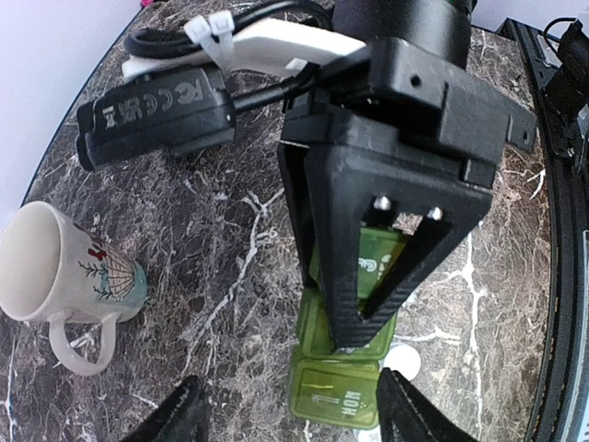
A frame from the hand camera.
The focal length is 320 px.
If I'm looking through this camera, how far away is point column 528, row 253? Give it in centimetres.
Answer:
27.4 cm.
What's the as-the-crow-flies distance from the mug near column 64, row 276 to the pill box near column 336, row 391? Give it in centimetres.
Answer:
I get 18.5 cm.
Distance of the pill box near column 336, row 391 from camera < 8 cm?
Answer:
Nope
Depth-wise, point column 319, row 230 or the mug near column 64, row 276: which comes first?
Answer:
Point column 319, row 230 is closest.
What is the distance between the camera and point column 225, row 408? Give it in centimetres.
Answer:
Estimated at 25.9 cm.
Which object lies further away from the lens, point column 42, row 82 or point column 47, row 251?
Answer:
The farther one is point column 42, row 82.
